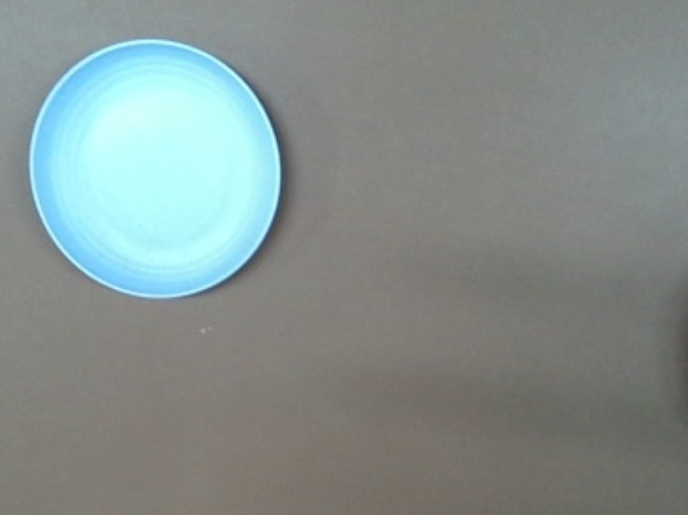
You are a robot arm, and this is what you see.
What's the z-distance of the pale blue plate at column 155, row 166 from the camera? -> 592 millimeters
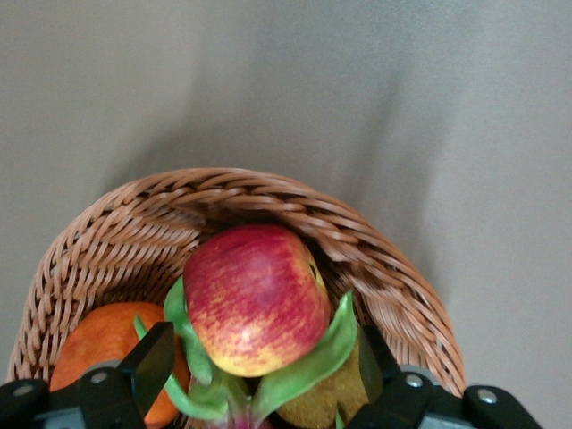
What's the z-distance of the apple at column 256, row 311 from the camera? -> 146 millimeters
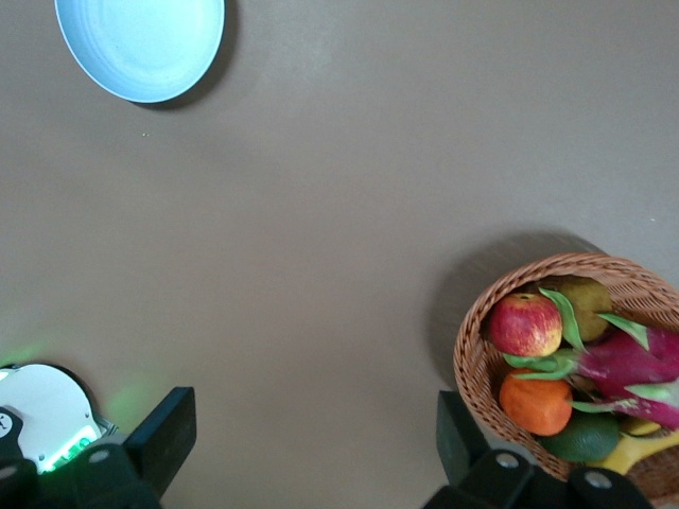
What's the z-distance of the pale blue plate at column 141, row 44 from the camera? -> 474 millimeters
